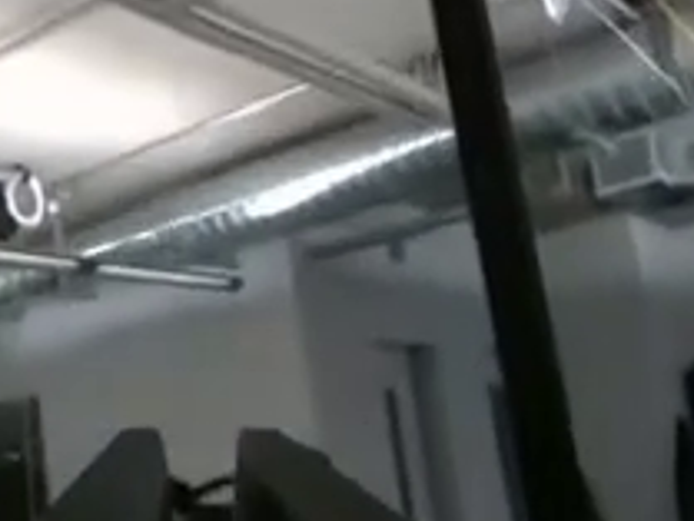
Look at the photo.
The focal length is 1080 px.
Can you see whether point [290, 253] or point [327, 54] is farther from the camera?
Answer: point [290, 253]
Measure how far point [327, 54] and point [270, 111] are from each other. Answer in metres. Number only.
Answer: 0.84
How far is point [68, 383] from where the picture was taken? Answer in metres. Number only.
Answer: 5.61
camera-to-point [333, 190] minus camera-to-point [635, 21]? Answer in metres. Number only.
Answer: 0.89
How far is point [14, 207] from me, looking through this camera? Answer in metres. Number only.
Answer: 5.23
I need to know: is point [270, 111] over 12 m from the camera? Answer yes or no.
Answer: No.
